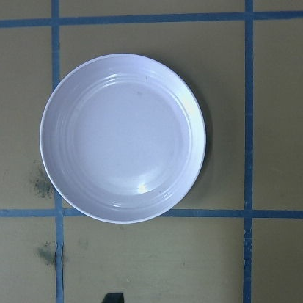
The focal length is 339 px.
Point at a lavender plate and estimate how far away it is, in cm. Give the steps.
Pixel: (123, 136)
Endpoints: (123, 53), (123, 223)
Apparent size = 223 - 53 = 170 px
True size ≈ 19.9 cm
Depth = focal length · true size / apparent size = 339 · 19.9 / 170 = 39.7 cm
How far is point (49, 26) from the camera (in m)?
0.42
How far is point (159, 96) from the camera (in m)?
0.41
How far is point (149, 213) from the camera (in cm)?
40.6
